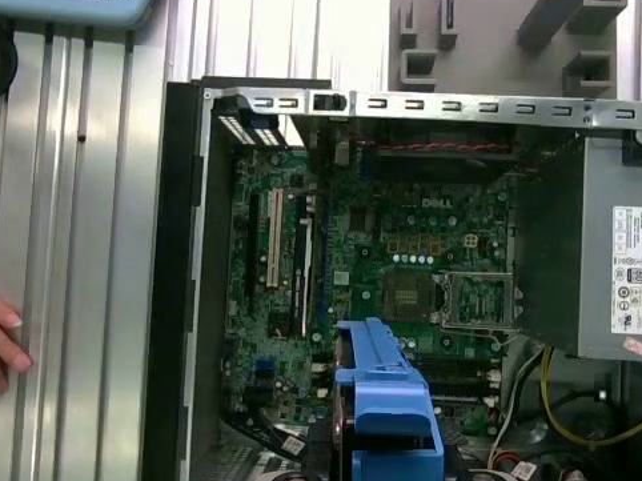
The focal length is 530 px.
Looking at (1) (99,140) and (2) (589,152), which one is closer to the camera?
(2) (589,152)

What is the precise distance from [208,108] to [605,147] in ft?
0.81

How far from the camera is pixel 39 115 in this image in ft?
1.71

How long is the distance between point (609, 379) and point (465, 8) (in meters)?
0.36

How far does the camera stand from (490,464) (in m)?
0.43

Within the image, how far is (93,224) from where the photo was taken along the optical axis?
20.07 inches

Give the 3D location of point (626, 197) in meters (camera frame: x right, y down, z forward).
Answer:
(0.188, -0.026, 0.315)

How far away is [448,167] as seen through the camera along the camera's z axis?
0.37 meters

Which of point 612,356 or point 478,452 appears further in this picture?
point 478,452

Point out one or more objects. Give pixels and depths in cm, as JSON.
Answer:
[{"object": "power box", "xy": [629, 252], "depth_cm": 31.2}]

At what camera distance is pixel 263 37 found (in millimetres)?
506

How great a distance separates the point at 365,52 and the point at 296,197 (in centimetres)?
15.5

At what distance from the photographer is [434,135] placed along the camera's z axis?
32.5 centimetres

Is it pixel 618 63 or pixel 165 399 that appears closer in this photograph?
pixel 165 399

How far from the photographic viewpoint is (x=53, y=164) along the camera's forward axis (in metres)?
0.52

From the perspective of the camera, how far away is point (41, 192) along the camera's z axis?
0.52 meters

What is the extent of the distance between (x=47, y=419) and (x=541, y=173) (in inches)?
19.25

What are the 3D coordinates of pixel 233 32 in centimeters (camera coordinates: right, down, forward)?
(-8.3, -19.9, 50.9)
